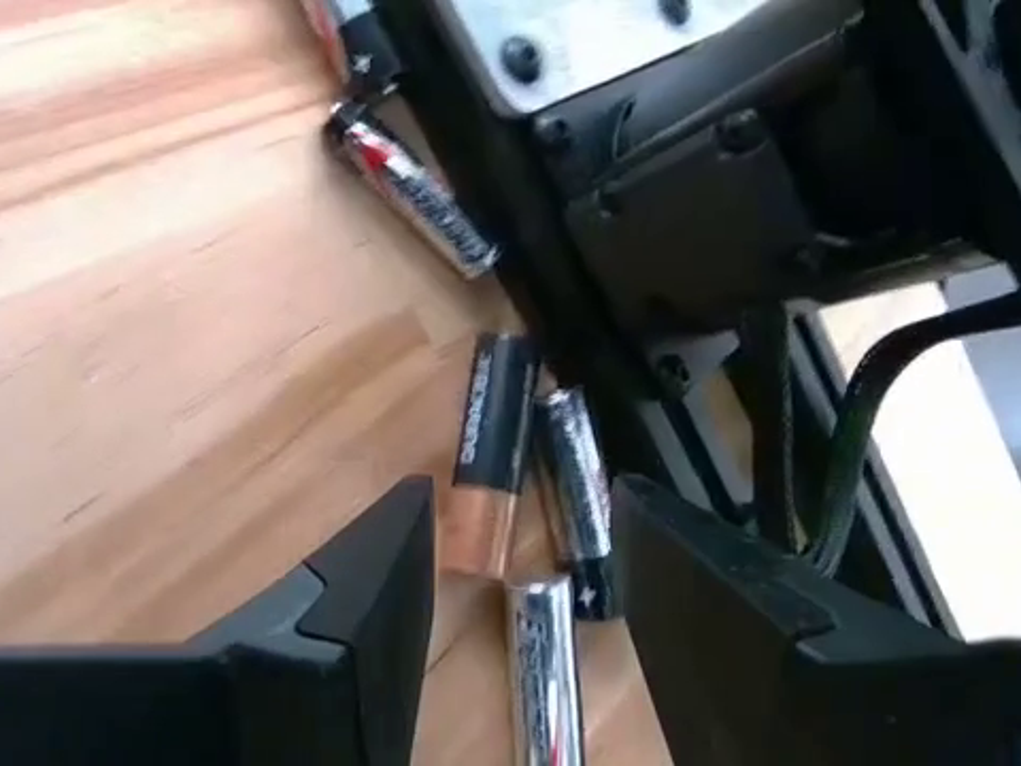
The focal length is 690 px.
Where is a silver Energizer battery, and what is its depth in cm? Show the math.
Pixel: (358, 137)
Edges: (332, 111), (488, 267)
Size in the image = sqrt((488 - 332)^2 + (267 - 111)^2) = 221 px
Real size ≈ 4.4 cm
Distance = focal length * real size / size in the image = 690 * 4.4 / 221 = 13.7 cm
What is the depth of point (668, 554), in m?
0.082
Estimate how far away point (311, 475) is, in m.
0.130
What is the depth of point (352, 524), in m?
0.085
